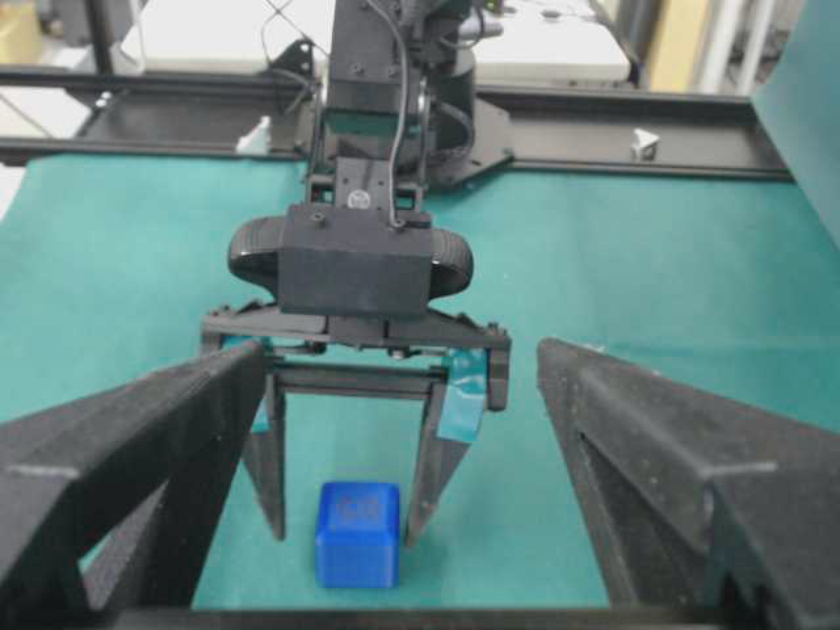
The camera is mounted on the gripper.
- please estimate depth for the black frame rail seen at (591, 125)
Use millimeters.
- ~820 millimeters
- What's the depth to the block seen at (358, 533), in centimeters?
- ~40.0 centimeters
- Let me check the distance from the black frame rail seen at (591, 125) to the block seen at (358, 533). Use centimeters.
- ~54.8 centimeters
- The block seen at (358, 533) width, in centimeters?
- ~4.0 centimeters
